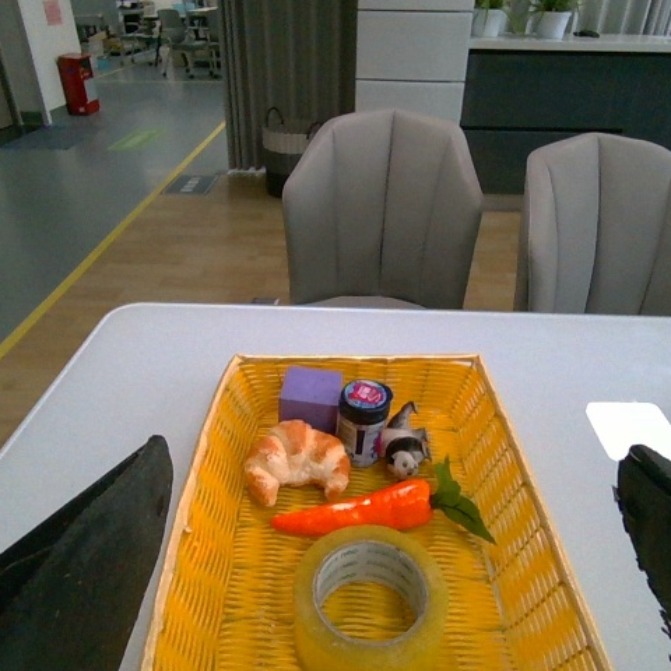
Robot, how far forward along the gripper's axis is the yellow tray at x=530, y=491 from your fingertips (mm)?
254 millimeters
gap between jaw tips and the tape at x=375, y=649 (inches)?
12.0 inches
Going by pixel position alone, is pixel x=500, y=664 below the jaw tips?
yes
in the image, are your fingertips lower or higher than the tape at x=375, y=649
higher
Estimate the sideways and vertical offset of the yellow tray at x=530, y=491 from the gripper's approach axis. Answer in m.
0.147 meters right, 0.261 meters down
